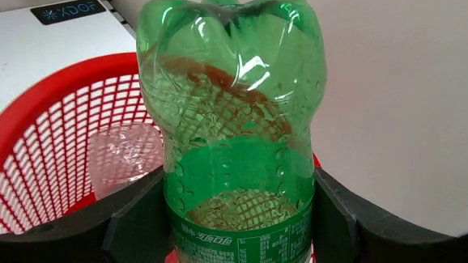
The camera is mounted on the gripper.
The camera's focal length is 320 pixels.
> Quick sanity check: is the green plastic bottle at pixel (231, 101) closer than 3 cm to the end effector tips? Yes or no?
no
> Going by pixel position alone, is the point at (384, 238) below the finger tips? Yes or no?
yes
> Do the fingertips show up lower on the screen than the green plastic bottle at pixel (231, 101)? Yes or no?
yes
